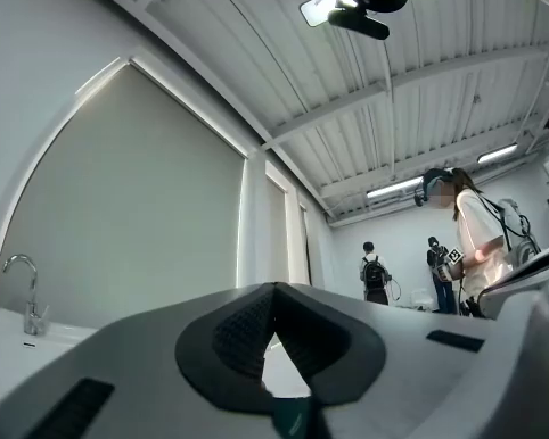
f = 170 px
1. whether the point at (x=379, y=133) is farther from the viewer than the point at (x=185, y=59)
Yes.
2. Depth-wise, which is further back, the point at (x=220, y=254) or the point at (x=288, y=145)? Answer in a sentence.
That would be the point at (x=288, y=145).
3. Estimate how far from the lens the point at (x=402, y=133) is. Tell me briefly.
About 6.4 ft.
